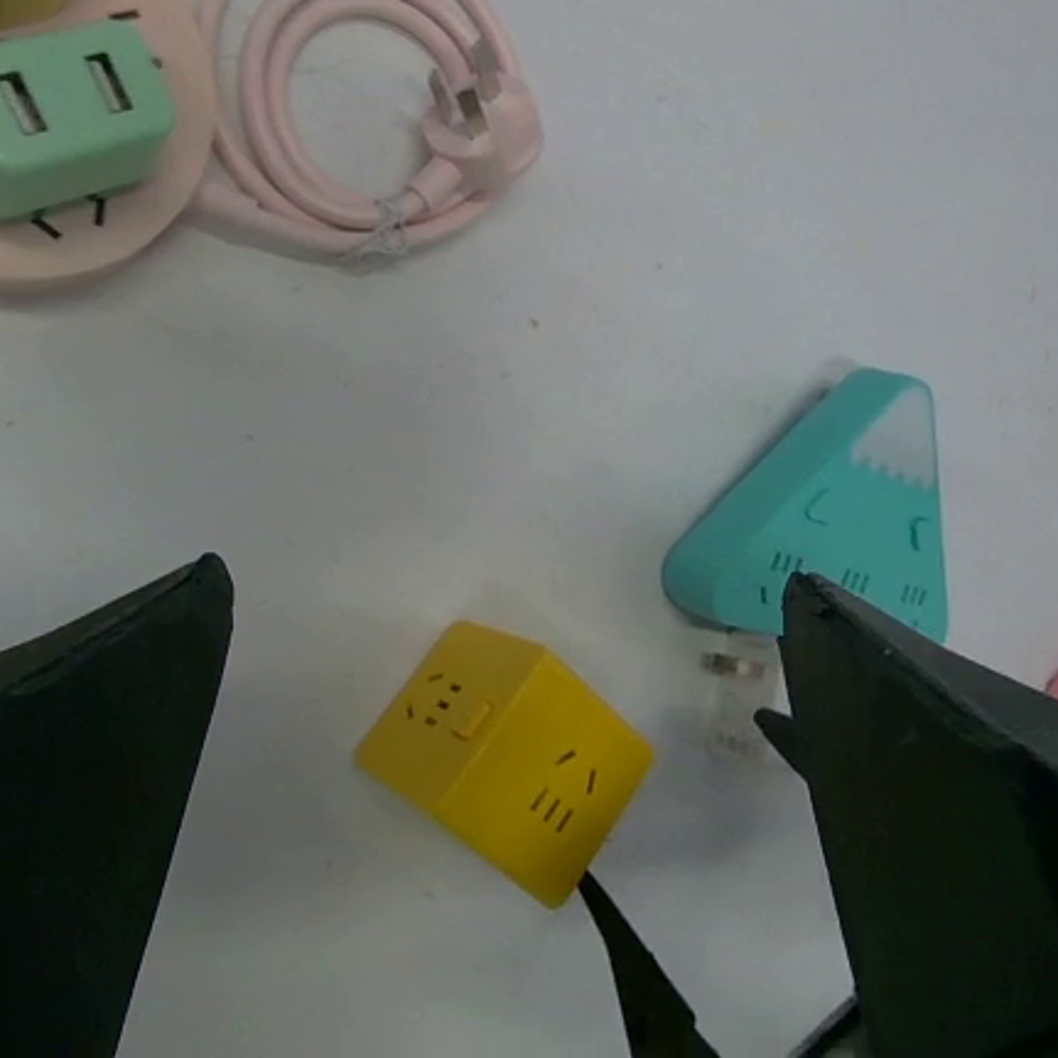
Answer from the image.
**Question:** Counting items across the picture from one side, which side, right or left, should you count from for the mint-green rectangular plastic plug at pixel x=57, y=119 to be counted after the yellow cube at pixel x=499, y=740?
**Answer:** right

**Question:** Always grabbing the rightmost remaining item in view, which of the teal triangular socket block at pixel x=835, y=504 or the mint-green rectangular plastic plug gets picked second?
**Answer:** the mint-green rectangular plastic plug

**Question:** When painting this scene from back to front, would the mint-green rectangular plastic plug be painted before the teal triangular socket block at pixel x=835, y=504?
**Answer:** no

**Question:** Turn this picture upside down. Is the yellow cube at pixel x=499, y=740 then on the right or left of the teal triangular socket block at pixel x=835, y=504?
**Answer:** right

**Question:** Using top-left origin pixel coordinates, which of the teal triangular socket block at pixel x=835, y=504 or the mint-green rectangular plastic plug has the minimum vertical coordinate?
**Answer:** the mint-green rectangular plastic plug

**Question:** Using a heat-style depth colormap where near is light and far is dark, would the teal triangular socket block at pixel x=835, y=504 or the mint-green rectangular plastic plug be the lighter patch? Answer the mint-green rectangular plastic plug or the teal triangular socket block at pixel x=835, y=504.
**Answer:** the mint-green rectangular plastic plug

